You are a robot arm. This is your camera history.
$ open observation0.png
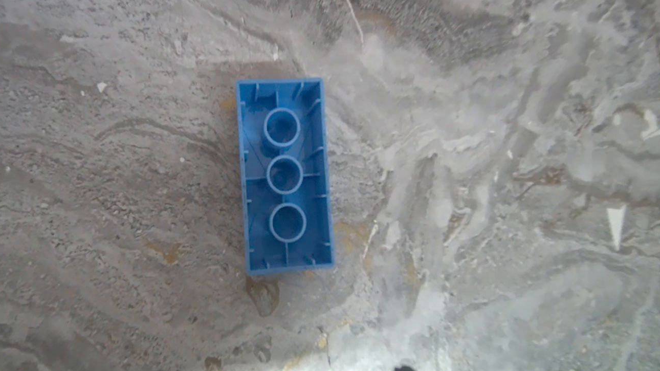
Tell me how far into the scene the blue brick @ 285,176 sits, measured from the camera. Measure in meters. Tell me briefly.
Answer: The depth of the blue brick @ 285,176 is 0.13m.
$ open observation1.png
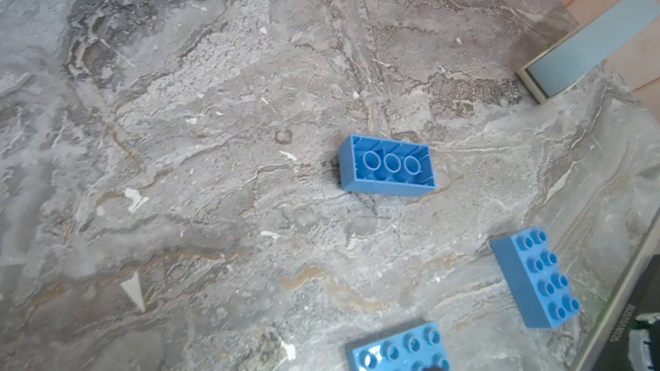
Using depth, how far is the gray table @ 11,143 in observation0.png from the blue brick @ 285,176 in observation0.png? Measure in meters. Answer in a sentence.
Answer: Measured in 3D, the distance from the gray table @ 11,143 in observation0.png to the blue brick @ 285,176 in observation0.png is 0.11m.
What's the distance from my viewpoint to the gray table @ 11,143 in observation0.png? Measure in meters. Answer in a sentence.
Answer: In camera coordinates, the gray table @ 11,143 in observation0.png has a depth of 0.13m.
